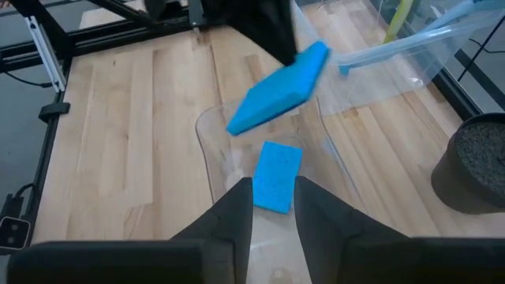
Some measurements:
What is the current distance between the fingertips and the blue sponge at pixel 278,166? -> 28.4 centimeters.
What is the current distance between the fingertips and the small bin at pixel 278,264? -> 27.5 centimeters.
